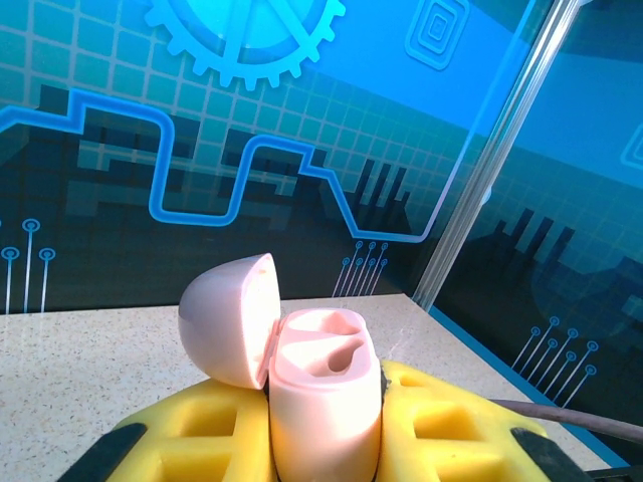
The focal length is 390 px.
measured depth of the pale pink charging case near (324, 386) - 0.067 metres
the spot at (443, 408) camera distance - 0.070 metres
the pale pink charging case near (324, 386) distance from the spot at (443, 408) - 0.023 metres
